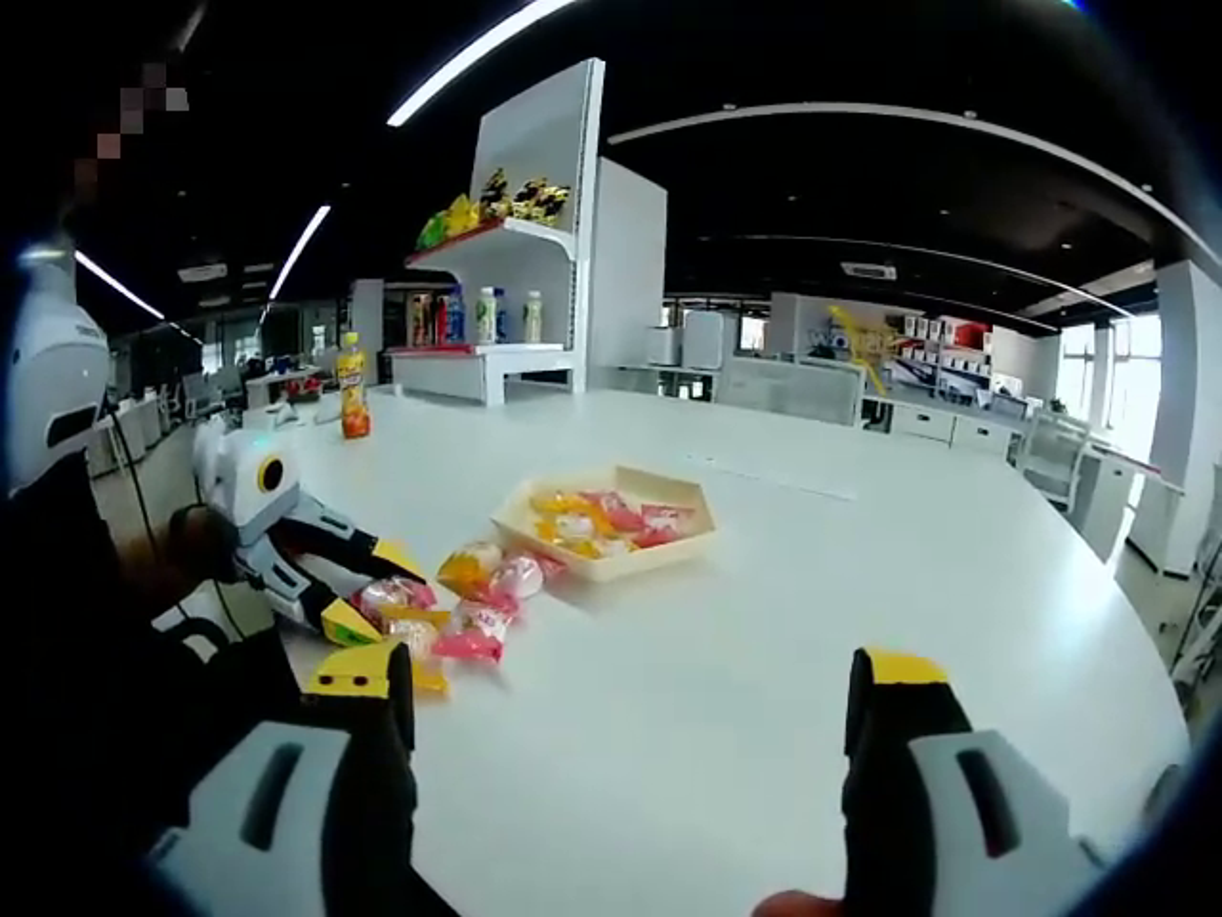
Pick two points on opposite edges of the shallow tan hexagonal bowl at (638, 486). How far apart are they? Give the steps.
True size ≈ 19.2 cm
Edges: (506, 540), (708, 508)
Apparent size = sqrt((708 - 506)^2 + (540 - 508)^2) = 205 px
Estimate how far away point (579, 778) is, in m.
0.14
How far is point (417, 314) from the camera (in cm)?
136.9
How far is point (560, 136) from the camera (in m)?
1.08
